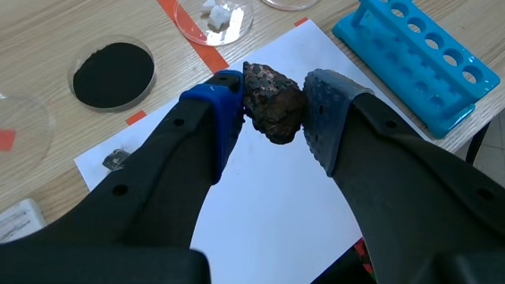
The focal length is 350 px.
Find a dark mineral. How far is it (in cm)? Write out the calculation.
Pixel: (267, 97)
Endpoints: (242, 102), (306, 104)
Apparent size = sqrt((306 - 242)^2 + (104 - 102)^2) = 64 px
Actual size ≈ 2.5 cm
Depth = focal length * actual size / apparent size = 350 * 2.5 / 64 = 13.7 cm
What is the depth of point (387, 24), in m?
0.336
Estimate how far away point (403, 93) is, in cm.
36.6
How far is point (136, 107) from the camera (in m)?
0.355
